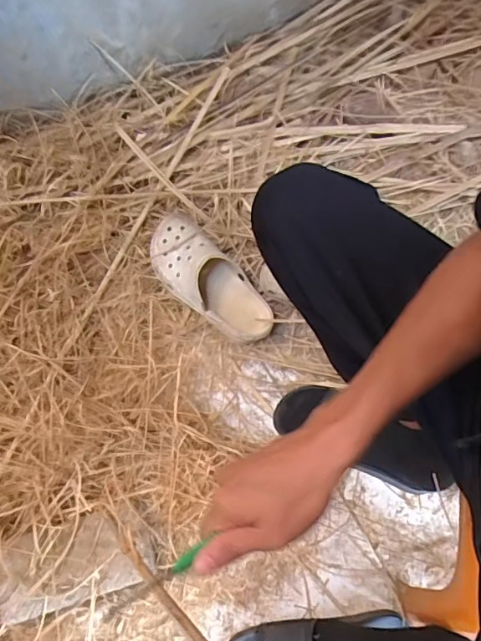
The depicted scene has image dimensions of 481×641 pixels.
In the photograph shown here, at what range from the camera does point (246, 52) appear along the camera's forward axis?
101.8 cm

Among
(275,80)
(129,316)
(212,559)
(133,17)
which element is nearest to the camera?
(212,559)

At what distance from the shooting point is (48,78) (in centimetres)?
91.6

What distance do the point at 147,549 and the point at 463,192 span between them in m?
0.806

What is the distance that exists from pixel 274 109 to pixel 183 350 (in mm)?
546

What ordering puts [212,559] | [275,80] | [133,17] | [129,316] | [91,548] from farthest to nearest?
[275,80] > [133,17] > [129,316] > [91,548] > [212,559]

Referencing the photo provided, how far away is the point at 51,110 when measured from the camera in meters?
0.955

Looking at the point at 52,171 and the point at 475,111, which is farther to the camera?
the point at 475,111

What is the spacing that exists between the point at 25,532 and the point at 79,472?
109 mm

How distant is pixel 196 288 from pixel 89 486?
341mm

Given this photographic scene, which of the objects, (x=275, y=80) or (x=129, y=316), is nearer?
(x=129, y=316)

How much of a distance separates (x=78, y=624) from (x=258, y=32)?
1160 millimetres

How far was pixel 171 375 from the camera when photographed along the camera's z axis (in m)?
0.781

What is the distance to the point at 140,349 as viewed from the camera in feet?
2.662

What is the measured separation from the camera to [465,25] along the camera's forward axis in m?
1.044

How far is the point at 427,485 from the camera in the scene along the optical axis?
26.19 inches

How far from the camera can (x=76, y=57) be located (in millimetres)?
902

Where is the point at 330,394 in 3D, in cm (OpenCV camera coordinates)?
(14.4, 11.8, 77.1)

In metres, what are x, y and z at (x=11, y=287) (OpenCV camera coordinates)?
(-0.386, -0.056, 0.795)

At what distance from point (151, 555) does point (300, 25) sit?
1089 mm

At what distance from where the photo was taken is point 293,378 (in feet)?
2.621

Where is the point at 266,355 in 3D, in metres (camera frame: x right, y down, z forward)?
(0.043, 0.058, 0.793)

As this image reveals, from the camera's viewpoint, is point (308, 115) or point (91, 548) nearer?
point (91, 548)
